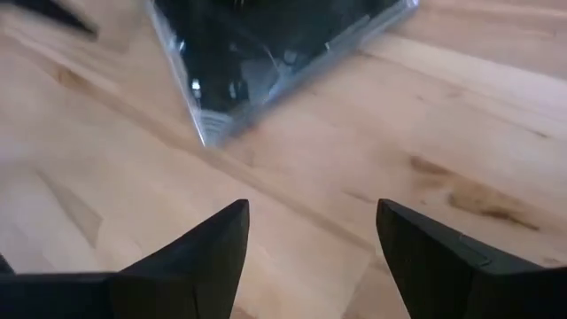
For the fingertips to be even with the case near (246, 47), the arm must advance 0.073 meters.
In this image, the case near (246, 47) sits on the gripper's left.
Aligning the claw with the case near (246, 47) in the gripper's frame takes 0.034 meters to the left and 0.058 meters up.
